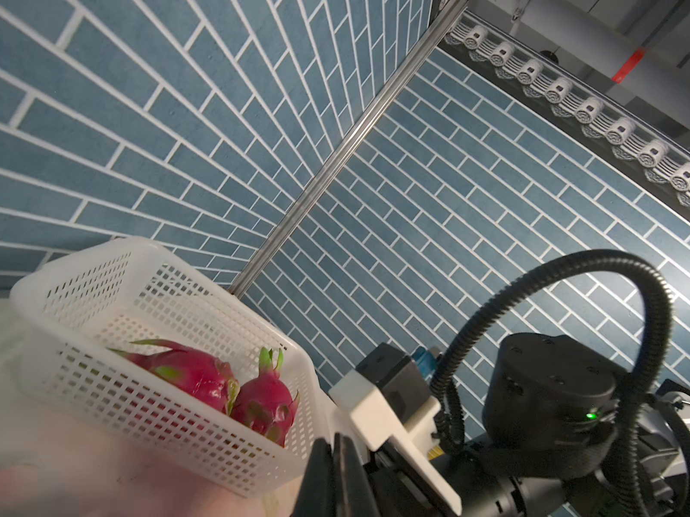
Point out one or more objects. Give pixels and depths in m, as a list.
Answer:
- white basket (142, 287): 0.433 m

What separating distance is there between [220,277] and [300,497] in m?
0.743

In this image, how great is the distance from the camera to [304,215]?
0.809 metres

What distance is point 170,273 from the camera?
1.464ft

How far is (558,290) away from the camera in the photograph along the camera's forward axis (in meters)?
0.684

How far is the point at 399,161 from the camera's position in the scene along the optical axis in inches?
30.56

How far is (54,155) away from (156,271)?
18.7 cm

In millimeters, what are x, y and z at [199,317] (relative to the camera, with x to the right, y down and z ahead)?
(-243, 93, 467)

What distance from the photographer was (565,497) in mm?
168

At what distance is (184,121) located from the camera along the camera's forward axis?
0.391 meters

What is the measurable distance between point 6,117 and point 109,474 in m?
0.320

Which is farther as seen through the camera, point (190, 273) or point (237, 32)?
point (190, 273)

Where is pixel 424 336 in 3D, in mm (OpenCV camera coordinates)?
(198, 187, 728)

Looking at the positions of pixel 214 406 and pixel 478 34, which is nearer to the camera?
pixel 214 406

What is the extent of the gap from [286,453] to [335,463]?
0.260 m

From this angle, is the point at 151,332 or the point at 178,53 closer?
the point at 178,53

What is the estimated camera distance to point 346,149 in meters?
0.791

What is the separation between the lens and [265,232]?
2.528 feet
